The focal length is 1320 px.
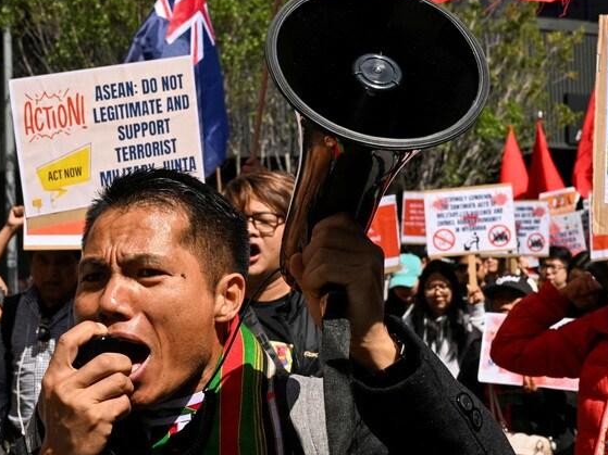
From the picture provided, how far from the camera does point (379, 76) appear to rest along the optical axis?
196 cm

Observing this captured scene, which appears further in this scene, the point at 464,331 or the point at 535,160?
the point at 535,160

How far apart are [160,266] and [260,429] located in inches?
11.8

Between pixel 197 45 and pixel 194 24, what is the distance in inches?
6.2

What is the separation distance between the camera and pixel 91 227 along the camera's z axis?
2.17 meters

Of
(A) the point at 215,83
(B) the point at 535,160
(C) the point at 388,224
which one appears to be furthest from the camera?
(B) the point at 535,160

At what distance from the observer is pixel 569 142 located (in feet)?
120

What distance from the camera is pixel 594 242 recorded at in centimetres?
544

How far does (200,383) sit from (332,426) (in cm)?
24

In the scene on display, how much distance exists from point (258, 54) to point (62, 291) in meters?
18.1

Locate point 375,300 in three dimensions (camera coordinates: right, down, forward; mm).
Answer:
(101, 102, 1847)

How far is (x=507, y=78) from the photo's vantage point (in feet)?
88.5

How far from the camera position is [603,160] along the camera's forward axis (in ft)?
14.4

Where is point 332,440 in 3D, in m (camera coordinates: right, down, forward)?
(0.04, 0.32, 2.00)

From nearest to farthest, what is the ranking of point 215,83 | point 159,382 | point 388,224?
point 159,382 < point 215,83 < point 388,224

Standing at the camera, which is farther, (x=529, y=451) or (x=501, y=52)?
(x=501, y=52)

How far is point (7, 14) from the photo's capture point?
26.2 metres

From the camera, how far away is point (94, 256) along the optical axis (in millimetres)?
2105

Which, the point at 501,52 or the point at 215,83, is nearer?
the point at 215,83

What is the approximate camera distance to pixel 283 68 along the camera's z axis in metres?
1.89

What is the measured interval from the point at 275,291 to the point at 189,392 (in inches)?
84.9

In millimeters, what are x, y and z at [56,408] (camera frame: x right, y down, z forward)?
(-346, 253, 1842)

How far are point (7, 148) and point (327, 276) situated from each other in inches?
1253
